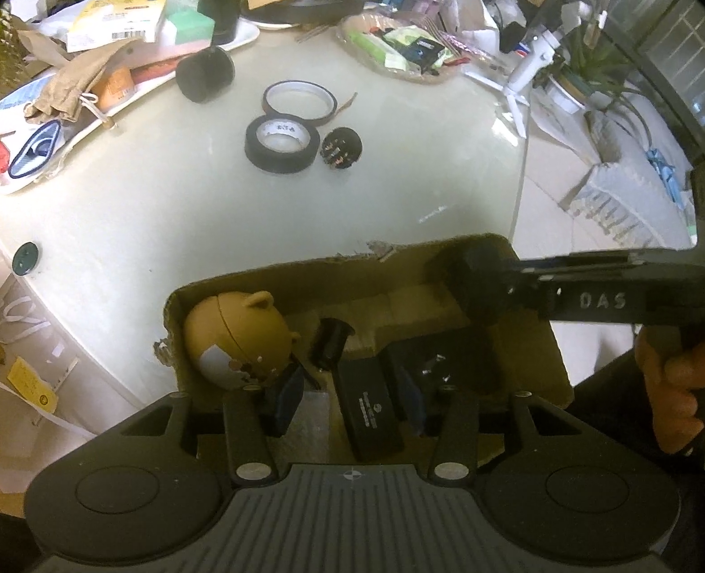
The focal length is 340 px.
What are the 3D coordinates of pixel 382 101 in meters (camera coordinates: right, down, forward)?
(0.040, -0.251, 0.404)

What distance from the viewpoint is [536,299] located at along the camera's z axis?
0.143m

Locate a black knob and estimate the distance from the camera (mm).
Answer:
[341, 147], 300 mm

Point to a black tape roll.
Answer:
(282, 144)

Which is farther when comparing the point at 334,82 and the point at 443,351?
the point at 334,82

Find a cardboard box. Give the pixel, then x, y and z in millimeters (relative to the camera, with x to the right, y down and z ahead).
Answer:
(540, 355), at (138, 50, 213)

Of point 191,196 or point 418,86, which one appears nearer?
point 191,196

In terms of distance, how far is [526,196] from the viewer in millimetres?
1234

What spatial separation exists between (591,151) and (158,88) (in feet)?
5.277

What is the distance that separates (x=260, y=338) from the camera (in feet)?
0.514

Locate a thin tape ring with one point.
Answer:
[300,101]

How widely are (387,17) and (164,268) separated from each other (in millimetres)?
687

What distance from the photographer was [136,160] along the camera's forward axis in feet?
0.830

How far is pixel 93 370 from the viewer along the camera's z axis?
0.178 m

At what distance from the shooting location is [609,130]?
1187 mm

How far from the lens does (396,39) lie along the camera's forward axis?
0.476 metres

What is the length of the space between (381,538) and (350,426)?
0.555 feet

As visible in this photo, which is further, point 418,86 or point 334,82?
point 418,86

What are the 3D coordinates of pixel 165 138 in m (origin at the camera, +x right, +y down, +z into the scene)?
(-0.187, -0.150, 0.274)

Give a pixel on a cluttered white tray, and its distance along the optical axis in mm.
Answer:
[247, 34], 378 mm

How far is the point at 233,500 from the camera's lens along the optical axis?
0.048m

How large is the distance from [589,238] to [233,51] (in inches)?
63.42

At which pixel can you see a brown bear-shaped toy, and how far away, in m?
[232, 333], 0.147 m
